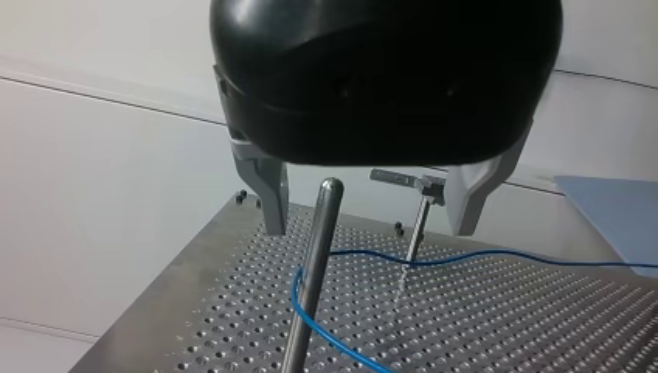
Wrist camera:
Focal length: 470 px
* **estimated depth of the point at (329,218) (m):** 0.229
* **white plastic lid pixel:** no white plastic lid in view
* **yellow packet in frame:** no
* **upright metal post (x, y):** (315,264)
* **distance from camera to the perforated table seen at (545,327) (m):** 0.491
